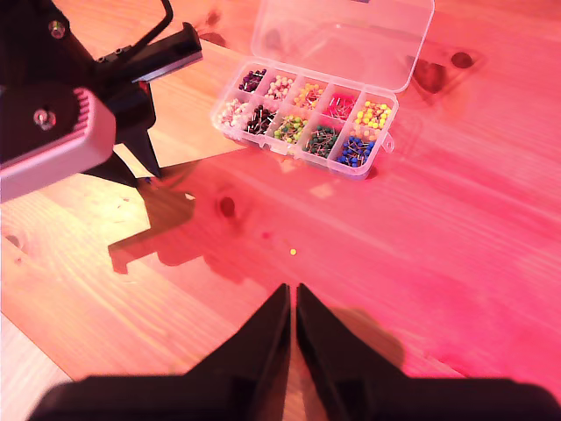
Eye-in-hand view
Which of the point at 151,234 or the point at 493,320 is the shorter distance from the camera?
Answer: the point at 493,320
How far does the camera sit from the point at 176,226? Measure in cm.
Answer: about 28.9 cm
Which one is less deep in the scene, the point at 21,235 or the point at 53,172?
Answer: the point at 53,172
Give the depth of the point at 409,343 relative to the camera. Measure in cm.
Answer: about 22.6 cm
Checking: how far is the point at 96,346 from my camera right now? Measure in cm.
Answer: about 26.8 cm
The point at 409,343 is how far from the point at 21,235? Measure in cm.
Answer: about 30.2 cm
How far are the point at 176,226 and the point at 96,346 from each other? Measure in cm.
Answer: about 9.5 cm
